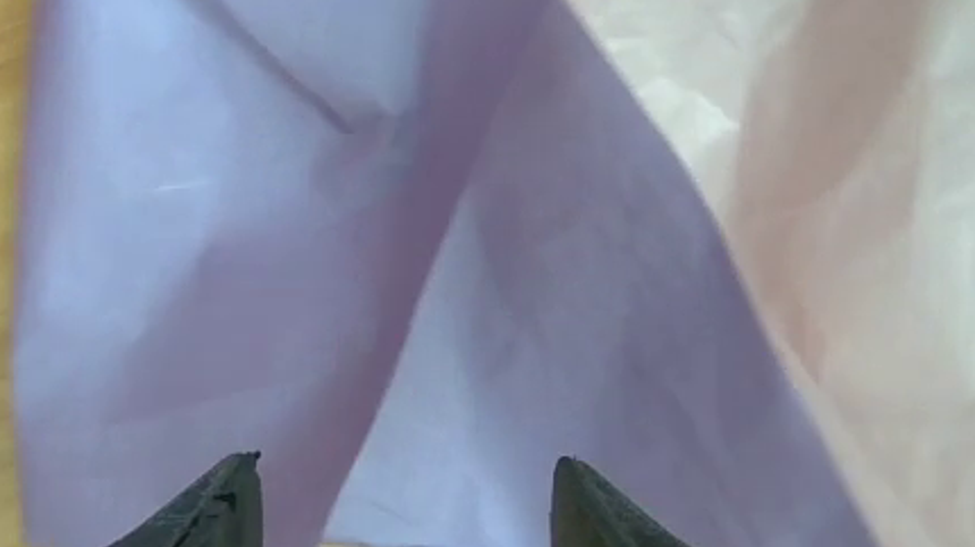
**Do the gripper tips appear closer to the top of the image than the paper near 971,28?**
no

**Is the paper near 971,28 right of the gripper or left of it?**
right

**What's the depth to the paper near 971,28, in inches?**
around 11.5 inches

